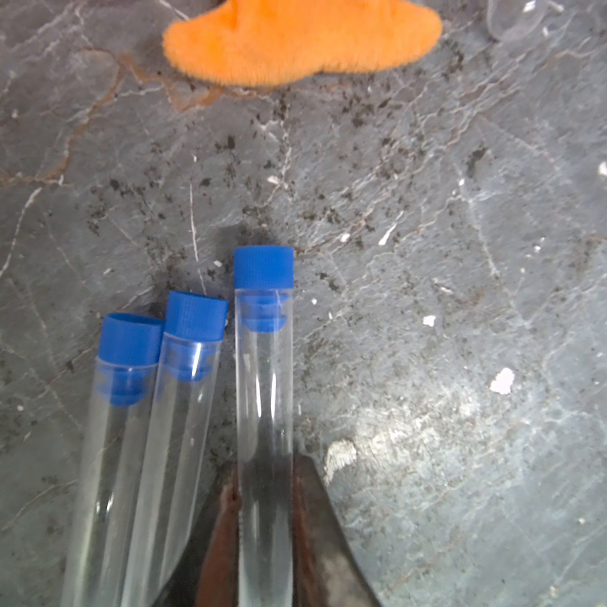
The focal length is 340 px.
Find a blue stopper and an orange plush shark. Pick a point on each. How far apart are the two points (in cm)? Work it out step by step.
Blue stopper: at (262, 264), depth ≈ 8.7 cm
Orange plush shark: at (255, 43), depth ≈ 8.0 cm
Gap across the image ≈ 4.8 cm
Depth gap = 8.7 - 8.0 = 0.7 cm
Total distance = sqrt(gap across the image^2 + depth gap^2) = sqrt(4.8^2 + 0.7^2) = 4.9 cm
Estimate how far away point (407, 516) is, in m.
0.099
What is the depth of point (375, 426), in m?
0.098
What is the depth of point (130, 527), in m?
0.095
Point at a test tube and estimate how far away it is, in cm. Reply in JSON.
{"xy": [131, 336], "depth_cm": 8.6}
